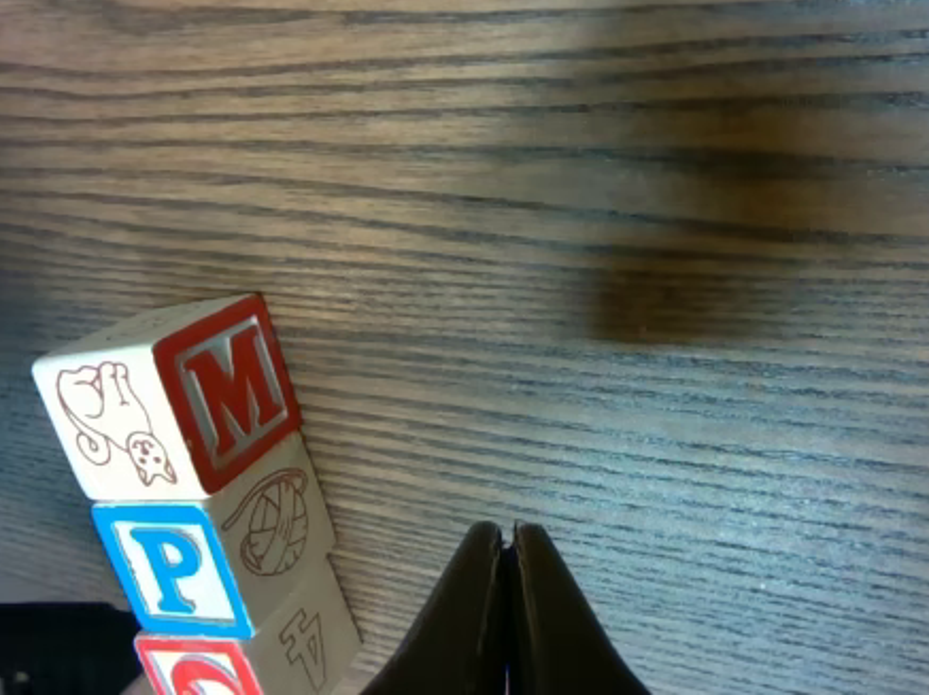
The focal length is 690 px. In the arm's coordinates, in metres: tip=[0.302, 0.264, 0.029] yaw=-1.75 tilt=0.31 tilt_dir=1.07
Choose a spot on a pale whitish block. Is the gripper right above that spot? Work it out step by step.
Pale whitish block: pixel (166, 390)
Spot straight below the gripper: (562, 434)
Gap right in the image ≈ -0.062 m
Gap up in the image ≈ 0.012 m
Image right, in the arm's axes = (cos(yaw), sin(yaw)) = (cos(-1.75), sin(-1.75)) = (-0.178, -0.984)
Image up, in the arm's axes = (-sin(yaw), cos(yaw)) = (0.984, -0.178)
Move = gap right * image right + gap up * image up = -0.062 * (-0.178, -0.984) + 0.012 * (0.984, -0.178) = (0.023, 0.059) m
Target = tip + move = (0.302, 0.264) + (0.023, 0.059) = (0.325, 0.323) m
Length of the move = sqrt(0.023^2 + 0.059^2) = 0.063 m
Lined up (within 0.02 m)? 0.063 >= 0.02, so no
